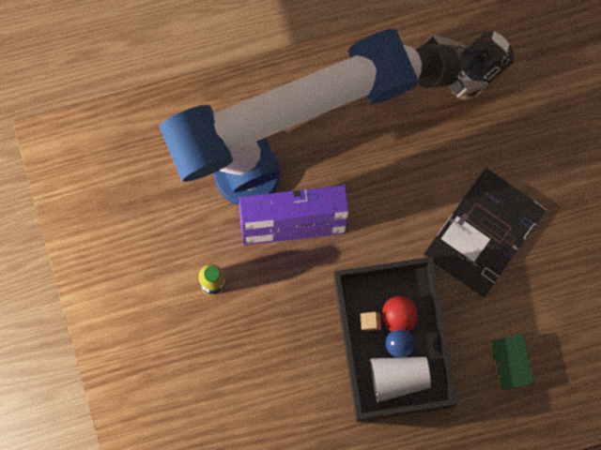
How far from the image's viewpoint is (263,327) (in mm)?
5016

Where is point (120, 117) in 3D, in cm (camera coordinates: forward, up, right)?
(508.4, 22.0, -36.9)

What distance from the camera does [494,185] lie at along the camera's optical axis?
5.058m

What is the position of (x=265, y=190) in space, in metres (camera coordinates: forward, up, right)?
(5.027, 0.069, -0.071)

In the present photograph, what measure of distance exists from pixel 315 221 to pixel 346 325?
0.234m

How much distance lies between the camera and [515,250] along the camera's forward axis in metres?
5.036

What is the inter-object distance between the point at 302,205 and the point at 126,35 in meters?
1.274

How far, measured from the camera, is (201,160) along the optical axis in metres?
4.503

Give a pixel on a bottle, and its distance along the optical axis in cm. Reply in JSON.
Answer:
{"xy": [211, 279], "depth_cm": 489.8}

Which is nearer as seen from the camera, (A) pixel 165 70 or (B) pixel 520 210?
(B) pixel 520 210

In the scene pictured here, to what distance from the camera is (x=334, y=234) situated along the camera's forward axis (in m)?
5.045

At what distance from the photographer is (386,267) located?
496.3 centimetres

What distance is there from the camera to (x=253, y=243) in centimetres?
503.0

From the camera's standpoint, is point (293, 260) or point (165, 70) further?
point (165, 70)

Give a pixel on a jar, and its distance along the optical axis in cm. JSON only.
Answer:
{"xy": [485, 60], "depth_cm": 488.8}

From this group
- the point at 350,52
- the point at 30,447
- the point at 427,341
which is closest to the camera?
the point at 350,52

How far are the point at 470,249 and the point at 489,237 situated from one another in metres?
0.046

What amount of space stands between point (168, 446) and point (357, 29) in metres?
0.943

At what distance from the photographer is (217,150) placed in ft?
14.811
